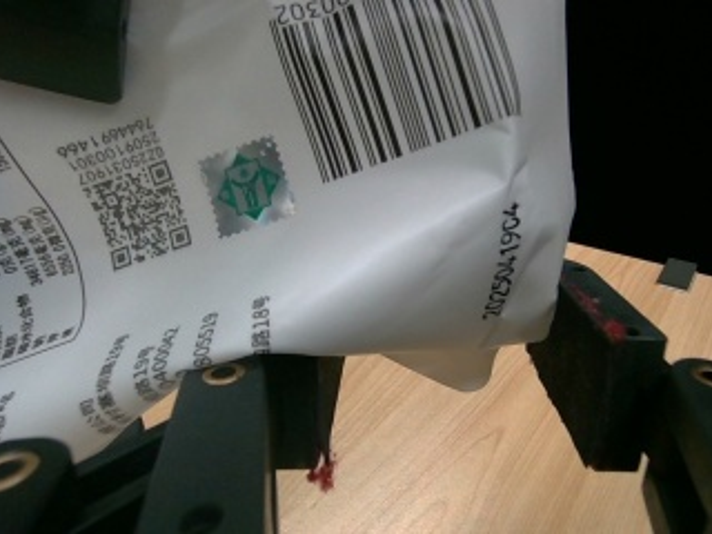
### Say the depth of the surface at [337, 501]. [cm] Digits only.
20.0

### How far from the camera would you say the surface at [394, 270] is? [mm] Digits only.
60

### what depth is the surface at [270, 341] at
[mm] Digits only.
63

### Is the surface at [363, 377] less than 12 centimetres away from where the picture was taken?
no

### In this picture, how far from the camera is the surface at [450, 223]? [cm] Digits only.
6.0

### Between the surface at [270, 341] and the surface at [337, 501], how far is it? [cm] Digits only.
16.2

